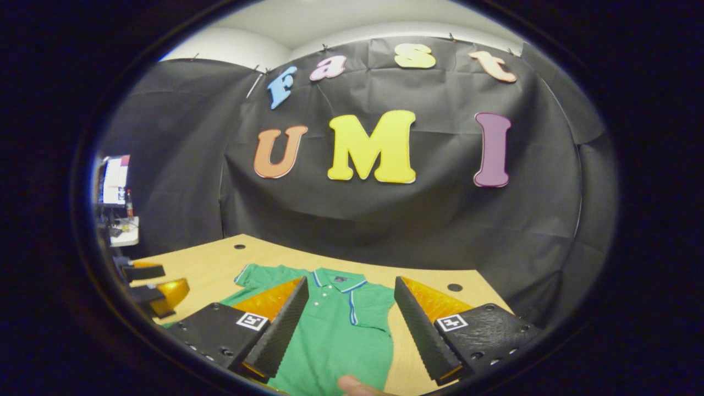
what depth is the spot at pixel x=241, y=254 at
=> 583mm from the camera.
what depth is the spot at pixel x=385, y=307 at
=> 367mm from the camera.
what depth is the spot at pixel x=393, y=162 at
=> 607mm from the camera.
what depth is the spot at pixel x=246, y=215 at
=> 880mm from the camera.
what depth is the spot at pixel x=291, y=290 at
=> 116mm from the camera.
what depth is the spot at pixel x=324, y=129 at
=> 720mm from the camera.
